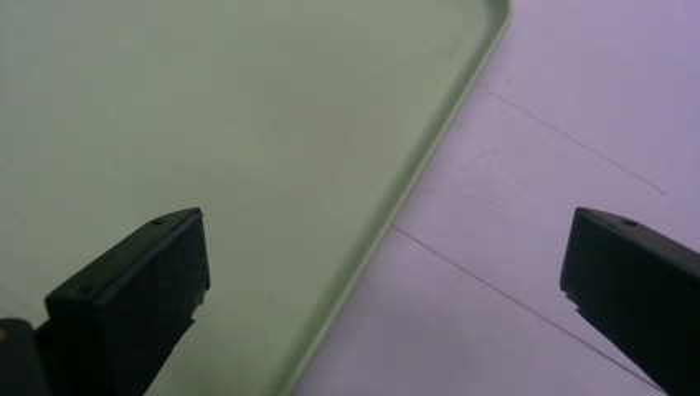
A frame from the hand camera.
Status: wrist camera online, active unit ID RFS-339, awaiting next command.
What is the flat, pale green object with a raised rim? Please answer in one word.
Tray

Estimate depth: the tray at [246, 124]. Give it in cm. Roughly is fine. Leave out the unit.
16

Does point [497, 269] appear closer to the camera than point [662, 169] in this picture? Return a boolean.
true

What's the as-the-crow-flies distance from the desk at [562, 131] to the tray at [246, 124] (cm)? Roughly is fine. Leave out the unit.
15

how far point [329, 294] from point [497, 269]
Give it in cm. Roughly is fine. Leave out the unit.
7

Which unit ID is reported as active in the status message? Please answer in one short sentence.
The active unit ID is RFS-339.

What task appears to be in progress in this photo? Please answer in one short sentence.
The open gripper is positioned over the edge of a tray, but no specific task is evident.

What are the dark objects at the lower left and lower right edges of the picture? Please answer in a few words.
The gripper's two black fingers

